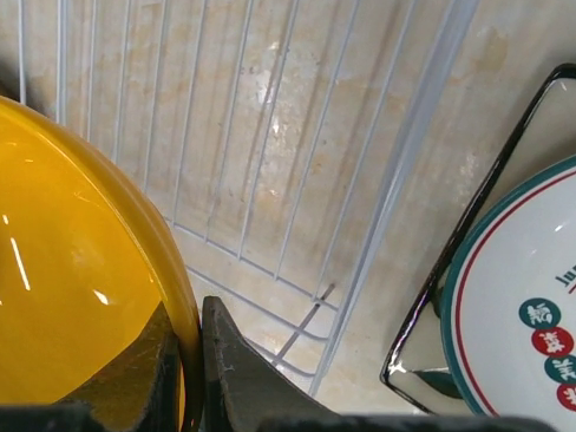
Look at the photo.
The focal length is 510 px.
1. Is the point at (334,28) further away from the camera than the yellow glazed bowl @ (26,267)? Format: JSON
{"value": true}
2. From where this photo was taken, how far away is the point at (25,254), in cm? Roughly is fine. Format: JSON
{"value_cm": 17}
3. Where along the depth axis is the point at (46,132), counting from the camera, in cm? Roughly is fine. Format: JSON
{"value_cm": 11}
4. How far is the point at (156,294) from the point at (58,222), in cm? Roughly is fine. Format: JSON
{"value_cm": 4}
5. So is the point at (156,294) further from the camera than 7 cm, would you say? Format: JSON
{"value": true}
